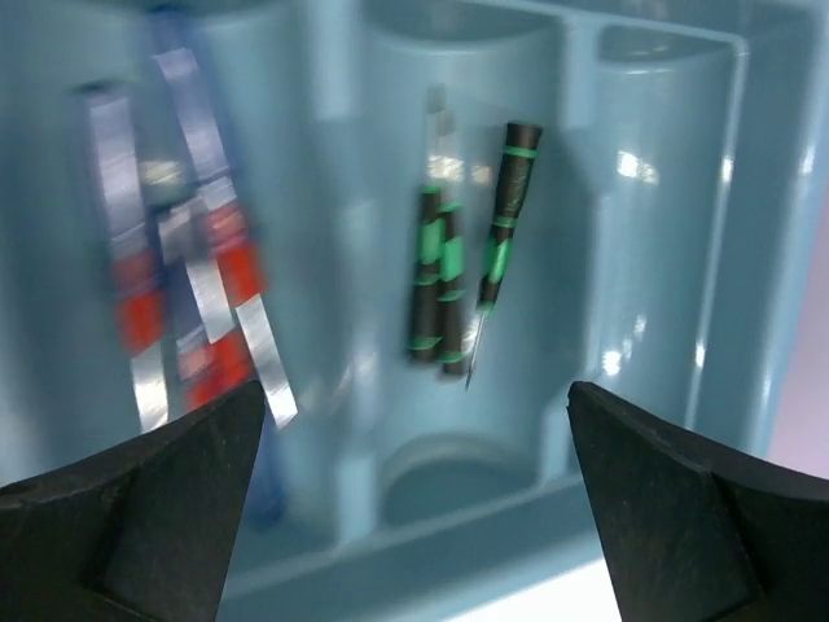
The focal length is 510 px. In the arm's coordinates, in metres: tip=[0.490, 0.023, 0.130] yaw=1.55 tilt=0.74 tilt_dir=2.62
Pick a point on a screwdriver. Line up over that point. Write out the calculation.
Screwdriver: pixel (522, 136)
Spot straight below the gripper: (342, 335)
Error right in the picture ≈ 0.102 m
Error up in the picture ≈ 0.088 m
Picture right, in the arm's axes = (cos(yaw), sin(yaw)) = (cos(1.55), sin(1.55)) = (0.021, 1.000)
Picture up, in the arm's axes = (-sin(yaw), cos(yaw)) = (-1.000, 0.021)
Move = error right * picture right + error up * picture up = 0.102 * (0.021, 1.000) + 0.088 * (-1.000, 0.021) = (-0.086, 0.104) m
Goal = tip + move = (0.490, 0.023) + (-0.086, 0.104) = (0.404, 0.127) m
Distance to move = sqrt((-0.086)^2 + 0.104^2) = 0.135 m
Lined up to begin with (within 0.02 m)? 0.135 >= 0.02, so no
